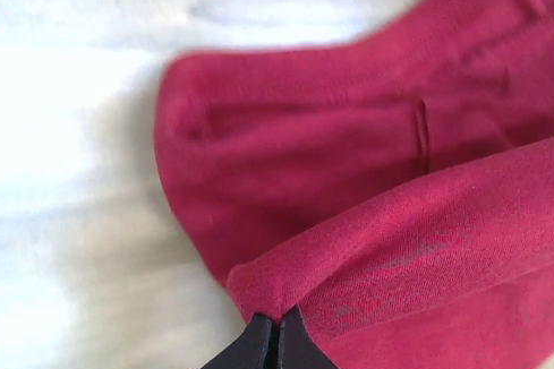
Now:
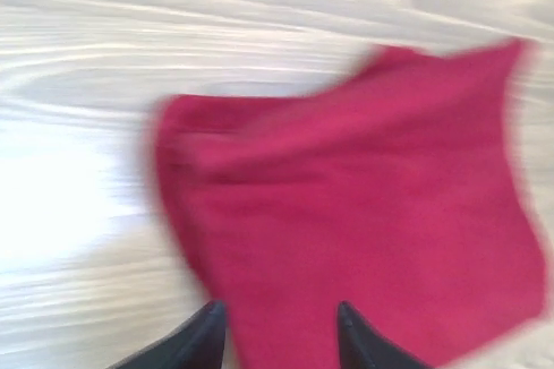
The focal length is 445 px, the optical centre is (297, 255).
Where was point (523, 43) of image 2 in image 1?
out of view
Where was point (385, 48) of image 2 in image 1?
out of view
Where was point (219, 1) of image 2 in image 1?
out of view
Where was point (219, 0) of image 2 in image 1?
out of view
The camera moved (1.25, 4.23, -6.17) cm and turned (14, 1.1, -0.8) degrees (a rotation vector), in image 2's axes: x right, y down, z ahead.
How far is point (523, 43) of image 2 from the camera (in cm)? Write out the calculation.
Match in image 1: out of view, so can't triangulate
Depth by eye: about 34.2 cm
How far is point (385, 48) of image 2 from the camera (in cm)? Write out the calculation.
Match in image 1: out of view, so can't triangulate
Depth by eye: about 29.6 cm
